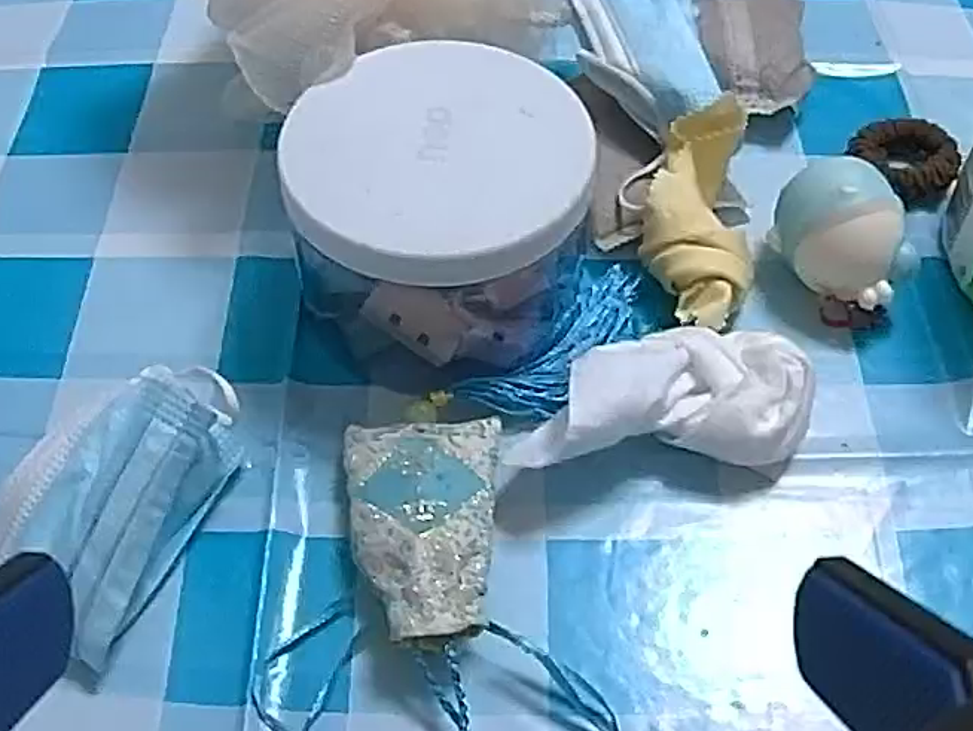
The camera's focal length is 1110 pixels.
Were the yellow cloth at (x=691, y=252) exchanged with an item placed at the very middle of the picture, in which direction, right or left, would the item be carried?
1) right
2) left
1
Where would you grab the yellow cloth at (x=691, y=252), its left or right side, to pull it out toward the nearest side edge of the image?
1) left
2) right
2
